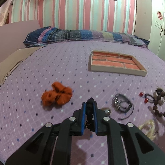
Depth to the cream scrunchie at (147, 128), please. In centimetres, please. Approximately 14.0 cm.
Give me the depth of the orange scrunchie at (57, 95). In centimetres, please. Approximately 19.5 cm.
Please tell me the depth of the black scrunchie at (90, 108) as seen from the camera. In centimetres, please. Approximately 10.9 cm.
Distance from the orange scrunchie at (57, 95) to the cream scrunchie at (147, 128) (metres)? Approximately 0.284 m.
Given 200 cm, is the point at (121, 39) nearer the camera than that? Yes.
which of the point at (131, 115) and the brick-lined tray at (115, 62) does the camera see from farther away The brick-lined tray at (115, 62).
